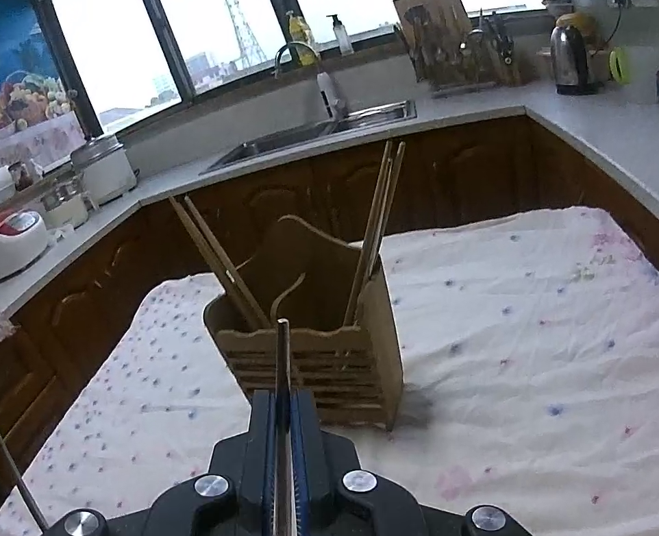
[INFO] pixel (16, 107) depth value (cm): 162.0
[INFO] depth to pixel (579, 18) (cm): 127.2
[INFO] pixel (429, 169) range from camera (cm): 131.9
[INFO] depth at pixel (264, 300) (cm): 40.3
[INFO] real distance pixel (264, 300) to pixel (579, 18) (cm): 175.8
[INFO] real distance pixel (429, 169) to pixel (210, 373) (cm): 104.4
[INFO] pixel (33, 285) → pixel (16, 107) length (cm): 130.3
[INFO] depth to pixel (210, 373) (cm): 50.8
